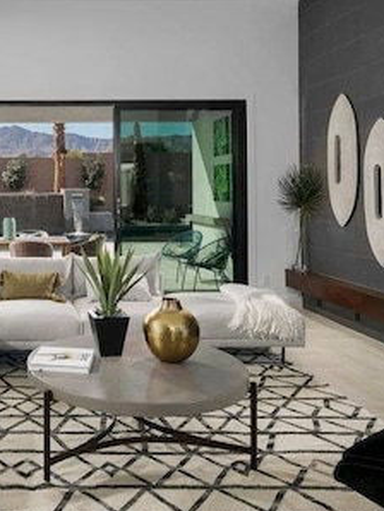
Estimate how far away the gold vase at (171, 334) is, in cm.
335.5
